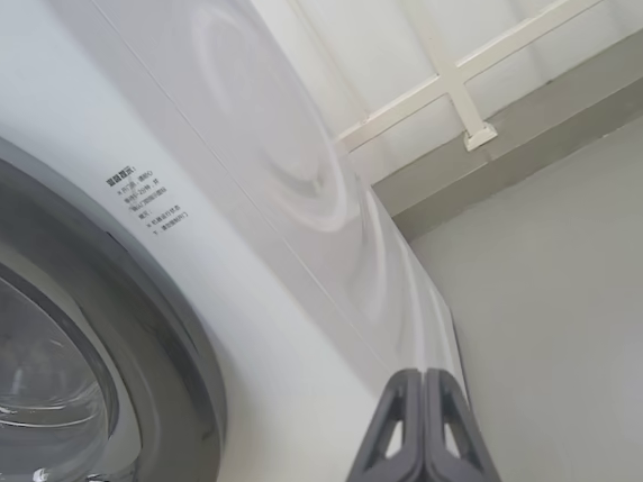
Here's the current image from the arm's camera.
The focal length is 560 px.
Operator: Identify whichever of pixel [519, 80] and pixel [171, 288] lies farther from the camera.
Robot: pixel [519, 80]
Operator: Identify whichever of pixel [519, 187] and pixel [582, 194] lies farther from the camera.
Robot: pixel [519, 187]
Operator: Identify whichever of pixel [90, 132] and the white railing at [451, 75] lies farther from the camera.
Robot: white railing at [451, 75]
